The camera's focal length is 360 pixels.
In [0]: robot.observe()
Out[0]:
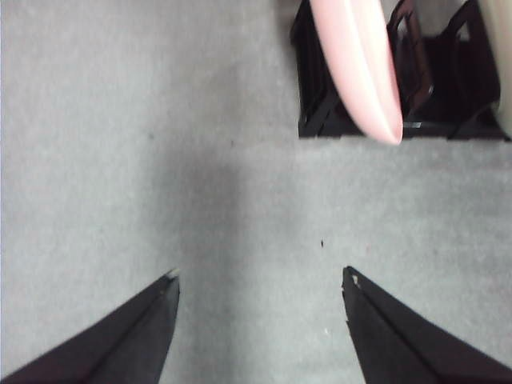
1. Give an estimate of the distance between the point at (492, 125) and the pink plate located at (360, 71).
around 0.20 meters
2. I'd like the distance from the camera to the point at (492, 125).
around 0.36 meters
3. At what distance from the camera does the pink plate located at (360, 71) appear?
around 0.23 meters
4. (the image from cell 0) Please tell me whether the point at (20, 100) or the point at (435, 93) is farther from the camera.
the point at (435, 93)
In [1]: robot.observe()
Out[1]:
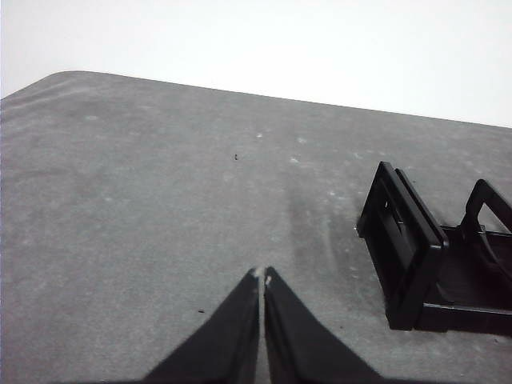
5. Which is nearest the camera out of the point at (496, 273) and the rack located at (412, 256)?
the rack located at (412, 256)
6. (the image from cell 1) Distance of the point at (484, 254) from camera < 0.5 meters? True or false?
true
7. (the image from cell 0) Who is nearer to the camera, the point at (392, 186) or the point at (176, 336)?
the point at (176, 336)
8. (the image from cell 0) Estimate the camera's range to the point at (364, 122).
around 0.26 meters
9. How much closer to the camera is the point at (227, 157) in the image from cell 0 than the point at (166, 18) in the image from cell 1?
0.30 meters
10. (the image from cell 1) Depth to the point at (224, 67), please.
around 0.68 meters
